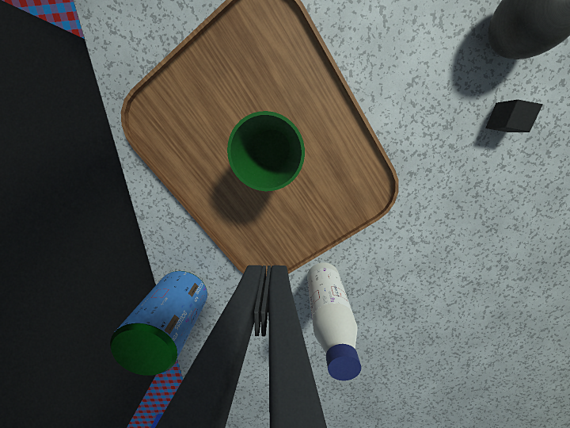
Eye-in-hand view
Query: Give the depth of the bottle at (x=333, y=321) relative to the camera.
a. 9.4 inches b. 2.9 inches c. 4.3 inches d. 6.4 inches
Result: a.
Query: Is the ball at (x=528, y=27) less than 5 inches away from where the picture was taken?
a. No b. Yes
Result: a.
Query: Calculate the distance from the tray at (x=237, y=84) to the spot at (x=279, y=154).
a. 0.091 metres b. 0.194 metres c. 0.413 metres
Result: a.
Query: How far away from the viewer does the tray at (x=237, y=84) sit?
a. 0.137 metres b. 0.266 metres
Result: b.
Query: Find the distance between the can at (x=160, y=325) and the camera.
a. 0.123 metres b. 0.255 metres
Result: b.
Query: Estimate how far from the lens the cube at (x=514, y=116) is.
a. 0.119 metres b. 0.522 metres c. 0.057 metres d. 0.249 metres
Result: d.
